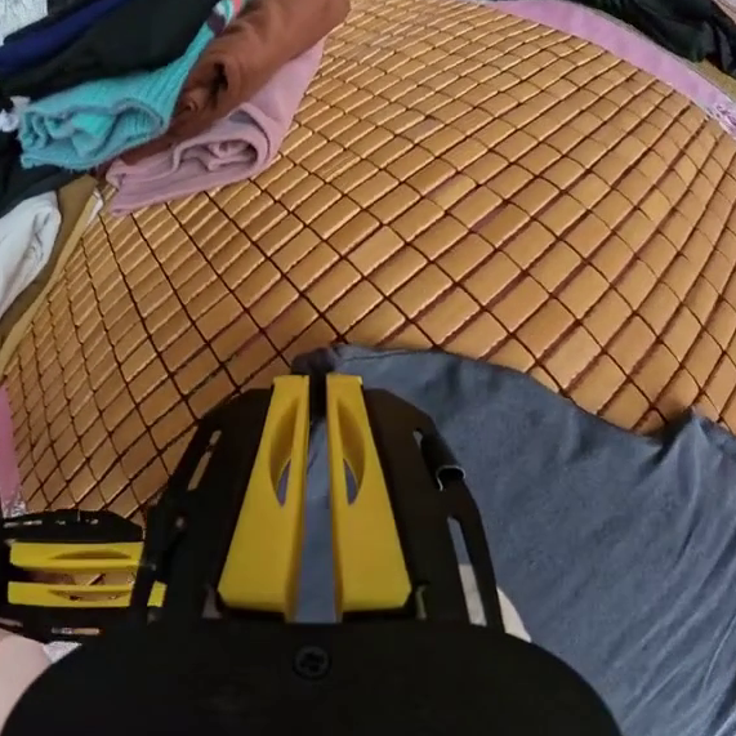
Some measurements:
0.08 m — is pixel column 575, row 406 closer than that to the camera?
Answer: no
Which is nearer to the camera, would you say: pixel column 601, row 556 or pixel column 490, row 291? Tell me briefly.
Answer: Pixel column 601, row 556, I think.
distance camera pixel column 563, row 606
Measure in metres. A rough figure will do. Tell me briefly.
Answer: Looks like 0.16 m.
